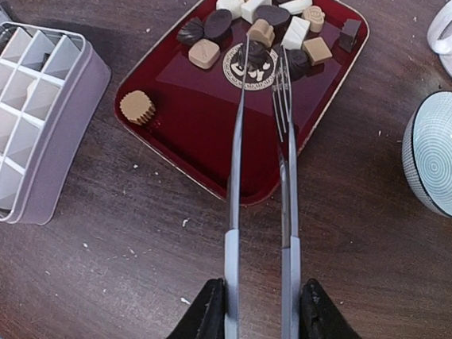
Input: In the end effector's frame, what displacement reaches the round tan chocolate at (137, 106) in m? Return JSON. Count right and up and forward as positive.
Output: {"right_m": -0.107, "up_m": 0.032, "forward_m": 0.148}
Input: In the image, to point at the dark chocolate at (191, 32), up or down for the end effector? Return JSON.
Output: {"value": "up"}
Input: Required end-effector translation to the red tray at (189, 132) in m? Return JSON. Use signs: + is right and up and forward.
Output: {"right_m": -0.063, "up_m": 0.005, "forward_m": 0.155}
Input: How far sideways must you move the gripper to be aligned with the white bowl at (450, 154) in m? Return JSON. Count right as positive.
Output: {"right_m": 0.191}
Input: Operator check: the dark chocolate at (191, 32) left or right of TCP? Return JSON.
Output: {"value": "left"}
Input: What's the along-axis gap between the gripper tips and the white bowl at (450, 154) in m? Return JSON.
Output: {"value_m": 0.138}
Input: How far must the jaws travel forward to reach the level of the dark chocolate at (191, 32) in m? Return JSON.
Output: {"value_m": 0.196}
